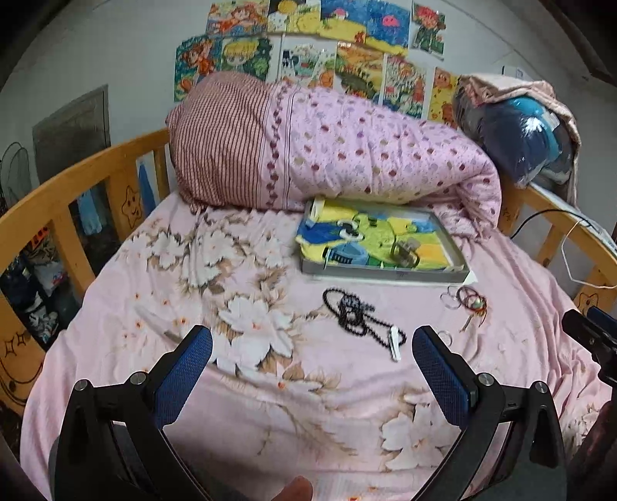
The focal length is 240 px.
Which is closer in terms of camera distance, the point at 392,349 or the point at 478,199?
the point at 392,349

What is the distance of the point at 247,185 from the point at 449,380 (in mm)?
532

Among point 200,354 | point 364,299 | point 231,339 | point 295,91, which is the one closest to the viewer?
point 200,354

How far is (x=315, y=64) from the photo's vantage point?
34.02 inches

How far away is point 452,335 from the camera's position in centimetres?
31.8

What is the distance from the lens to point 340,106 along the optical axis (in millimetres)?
532

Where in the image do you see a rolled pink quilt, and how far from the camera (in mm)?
(347, 154), 503 mm

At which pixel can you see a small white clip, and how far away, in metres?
(395,343), 0.305 metres

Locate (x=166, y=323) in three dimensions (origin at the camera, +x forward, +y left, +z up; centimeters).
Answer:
(26.7, 19.2, -8.6)

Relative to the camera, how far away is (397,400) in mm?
234

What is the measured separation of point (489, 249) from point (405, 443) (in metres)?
0.548

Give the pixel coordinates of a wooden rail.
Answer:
(77, 181)

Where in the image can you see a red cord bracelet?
[474, 303]

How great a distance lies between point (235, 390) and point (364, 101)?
754 mm

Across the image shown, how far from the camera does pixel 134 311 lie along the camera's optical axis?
27.7 centimetres

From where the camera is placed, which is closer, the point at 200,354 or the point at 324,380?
the point at 200,354

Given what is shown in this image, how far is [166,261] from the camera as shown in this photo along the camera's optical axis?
0.376 m

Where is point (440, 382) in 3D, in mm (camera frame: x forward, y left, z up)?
(72, -50, -47)

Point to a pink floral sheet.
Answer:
(239, 385)

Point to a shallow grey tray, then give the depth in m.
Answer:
(386, 272), 0.405 m

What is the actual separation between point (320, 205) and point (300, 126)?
0.667 ft

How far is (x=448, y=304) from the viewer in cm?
37.6

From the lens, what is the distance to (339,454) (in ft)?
0.580
